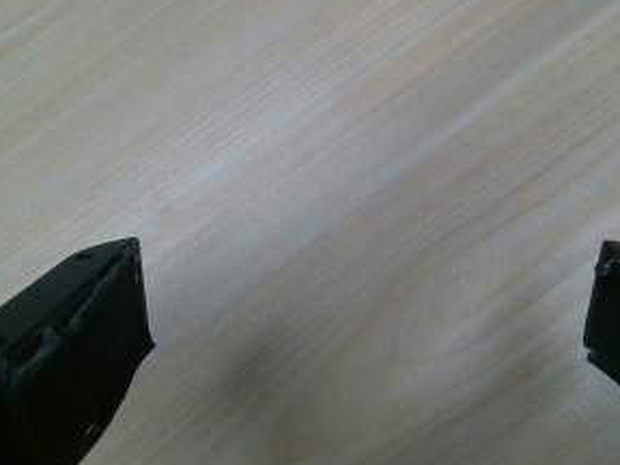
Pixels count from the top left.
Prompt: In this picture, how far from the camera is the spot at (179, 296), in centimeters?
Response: 12.7 centimeters

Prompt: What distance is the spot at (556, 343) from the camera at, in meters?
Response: 0.110 meters

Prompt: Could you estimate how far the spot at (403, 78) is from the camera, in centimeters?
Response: 13.4 centimeters

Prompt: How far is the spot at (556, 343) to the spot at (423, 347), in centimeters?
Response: 3.2 centimeters

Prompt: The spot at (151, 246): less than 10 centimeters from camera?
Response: No

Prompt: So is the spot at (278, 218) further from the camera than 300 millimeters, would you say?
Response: No

